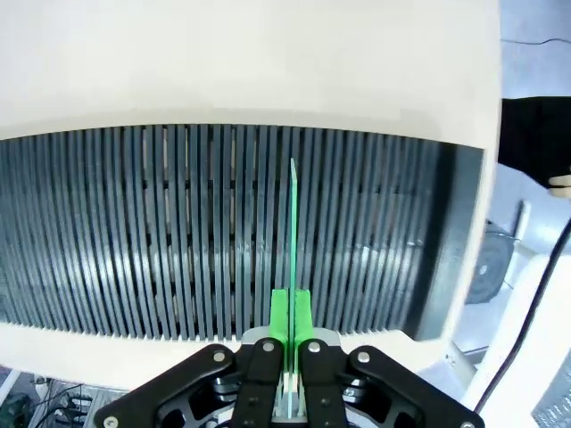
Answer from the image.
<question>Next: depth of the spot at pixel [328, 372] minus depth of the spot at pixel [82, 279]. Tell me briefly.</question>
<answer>Estimated -13.7 centimetres.</answer>
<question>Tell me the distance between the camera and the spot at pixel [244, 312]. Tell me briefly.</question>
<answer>The spot at pixel [244, 312] sits about 25.9 centimetres away.</answer>
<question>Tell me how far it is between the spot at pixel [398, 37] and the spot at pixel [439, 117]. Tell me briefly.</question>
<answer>roughly 7.9 centimetres</answer>
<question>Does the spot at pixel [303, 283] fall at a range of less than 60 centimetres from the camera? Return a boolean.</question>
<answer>True</answer>
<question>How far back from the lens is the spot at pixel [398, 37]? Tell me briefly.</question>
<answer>It's roughly 22.4 centimetres from the lens.</answer>
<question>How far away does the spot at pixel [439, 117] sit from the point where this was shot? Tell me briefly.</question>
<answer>It's about 25.1 centimetres away.</answer>
